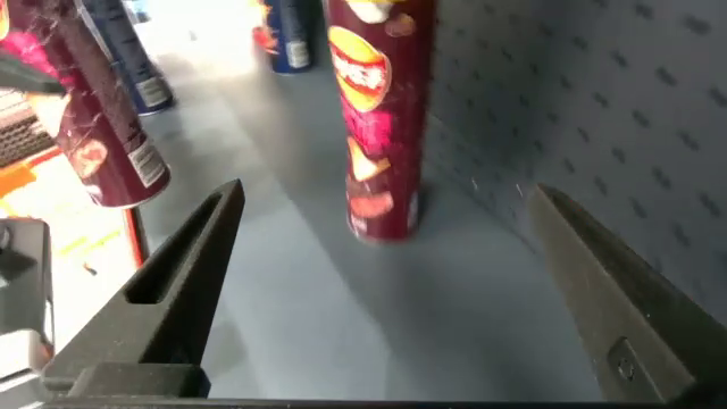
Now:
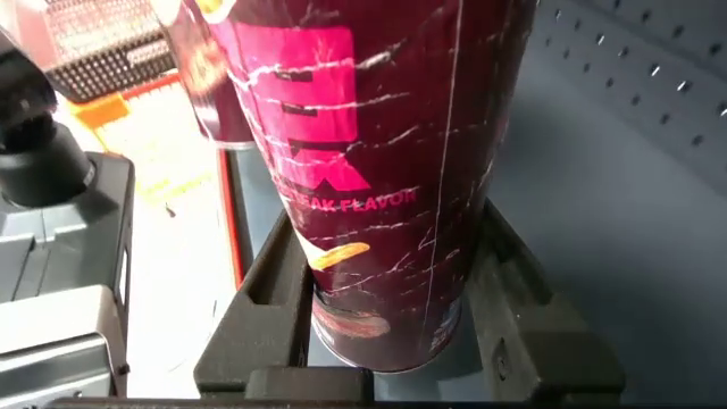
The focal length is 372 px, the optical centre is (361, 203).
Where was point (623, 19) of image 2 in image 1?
hidden
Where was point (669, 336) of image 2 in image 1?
[416, 275]
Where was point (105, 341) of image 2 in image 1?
[37, 375]
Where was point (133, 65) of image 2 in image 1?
[35, 135]
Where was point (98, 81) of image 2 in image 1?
[0, 152]
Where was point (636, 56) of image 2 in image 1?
hidden
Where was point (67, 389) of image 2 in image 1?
out of view
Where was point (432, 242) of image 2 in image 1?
on the gripper
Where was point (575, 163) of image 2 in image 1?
hidden
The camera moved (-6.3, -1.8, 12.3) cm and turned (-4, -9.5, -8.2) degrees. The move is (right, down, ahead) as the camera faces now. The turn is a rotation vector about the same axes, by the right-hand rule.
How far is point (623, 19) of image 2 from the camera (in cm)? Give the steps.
Same point in image 1: hidden, so can't triangulate
Depth: about 27.7 cm
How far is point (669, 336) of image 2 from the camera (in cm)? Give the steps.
Same point in image 1: (416, 275)
Lens distortion: small
With the camera's turn undone = (416, 275) rotated by (4, 9.5, 8.2) degrees = (471, 262)
Parallax in x = 471 - 669 = -198 px
Pixels from centre = 471 - 361 = 110 px
Depth = (focal length * move right - pixels from centre * move ahead) / parallax = (372 * (-6.3) - 110 * 12.3) / (-198) = (-2343.6 - 1353) / (-198) = -3696.6 / (-198) = 18.7 cm
